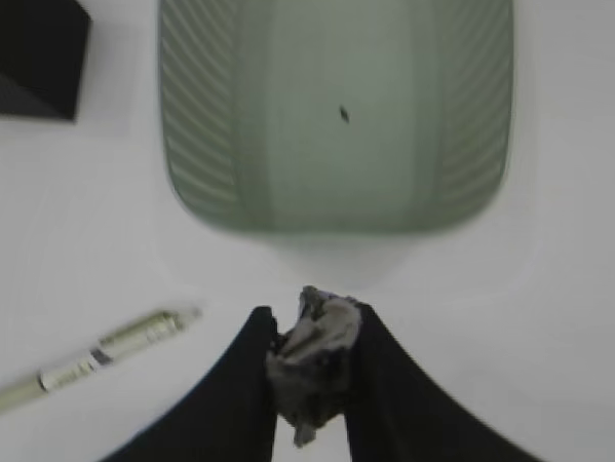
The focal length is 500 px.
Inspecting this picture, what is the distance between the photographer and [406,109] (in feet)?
0.992

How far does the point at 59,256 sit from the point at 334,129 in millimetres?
185

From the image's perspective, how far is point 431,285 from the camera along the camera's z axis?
0.955 feet

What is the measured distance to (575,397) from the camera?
276mm

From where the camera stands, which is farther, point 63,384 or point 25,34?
point 63,384

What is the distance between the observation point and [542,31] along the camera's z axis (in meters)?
0.303

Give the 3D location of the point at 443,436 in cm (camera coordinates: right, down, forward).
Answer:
(1.8, 2.8, 6.9)

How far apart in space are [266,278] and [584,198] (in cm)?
19.0

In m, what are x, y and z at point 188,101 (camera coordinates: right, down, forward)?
(-0.059, -0.064, 0.249)

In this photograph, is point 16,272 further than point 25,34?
Yes

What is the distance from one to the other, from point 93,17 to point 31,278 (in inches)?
6.75

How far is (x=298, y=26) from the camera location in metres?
0.314

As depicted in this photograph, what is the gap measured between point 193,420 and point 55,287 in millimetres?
272

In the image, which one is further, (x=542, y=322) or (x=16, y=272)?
(x=16, y=272)

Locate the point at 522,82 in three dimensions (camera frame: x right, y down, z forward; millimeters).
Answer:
(129, -89, 301)

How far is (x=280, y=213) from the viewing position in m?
0.300

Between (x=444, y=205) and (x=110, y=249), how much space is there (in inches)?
7.84

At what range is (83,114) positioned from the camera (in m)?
0.322

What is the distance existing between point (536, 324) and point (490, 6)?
0.559ft

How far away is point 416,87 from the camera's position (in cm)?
30.3

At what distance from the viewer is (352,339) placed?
0.337 ft
